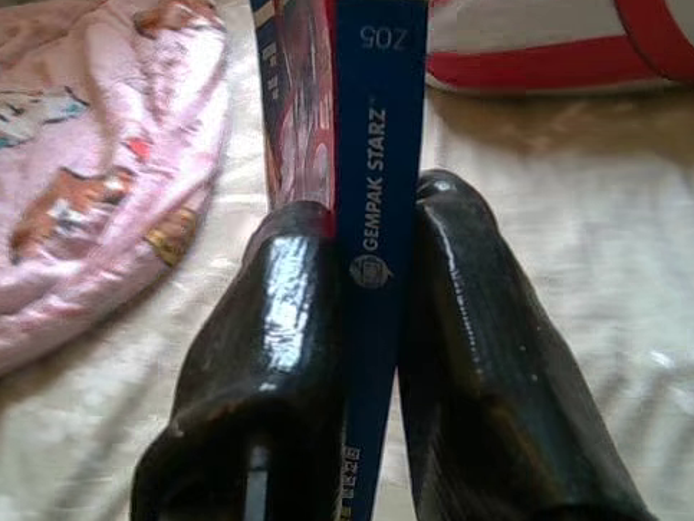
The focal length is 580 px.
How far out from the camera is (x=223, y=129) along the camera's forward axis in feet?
2.608

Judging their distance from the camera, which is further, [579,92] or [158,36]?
[158,36]

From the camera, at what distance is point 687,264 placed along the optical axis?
1.740ft

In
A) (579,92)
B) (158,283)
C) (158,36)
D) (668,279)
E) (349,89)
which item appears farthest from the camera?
(158,36)

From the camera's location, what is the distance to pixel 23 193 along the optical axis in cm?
75.1

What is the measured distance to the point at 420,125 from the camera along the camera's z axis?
0.065 metres

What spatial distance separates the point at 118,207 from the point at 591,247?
51.6 cm

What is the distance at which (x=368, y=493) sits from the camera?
103 millimetres

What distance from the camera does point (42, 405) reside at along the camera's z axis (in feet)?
1.712

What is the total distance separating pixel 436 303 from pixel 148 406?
0.497 meters

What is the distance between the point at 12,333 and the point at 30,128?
46.1 centimetres

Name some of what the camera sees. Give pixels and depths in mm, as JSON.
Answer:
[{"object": "book", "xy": [344, 115], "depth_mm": 65}]

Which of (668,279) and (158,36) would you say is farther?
(158,36)

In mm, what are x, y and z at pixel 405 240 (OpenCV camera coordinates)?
(7, -3, 72)

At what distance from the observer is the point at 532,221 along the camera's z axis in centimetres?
60.1

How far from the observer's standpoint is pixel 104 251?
60.5cm

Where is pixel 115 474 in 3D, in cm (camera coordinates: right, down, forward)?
(-18.9, 17.5, 46.5)

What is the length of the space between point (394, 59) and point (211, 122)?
0.768 metres
